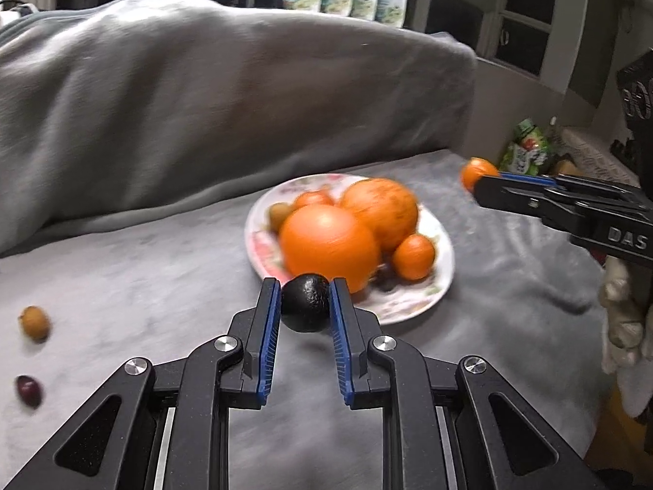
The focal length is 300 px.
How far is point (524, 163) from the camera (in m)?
0.64
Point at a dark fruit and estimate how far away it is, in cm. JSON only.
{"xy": [306, 293], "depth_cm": 11.9}
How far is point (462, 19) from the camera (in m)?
1.32
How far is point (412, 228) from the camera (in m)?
0.24
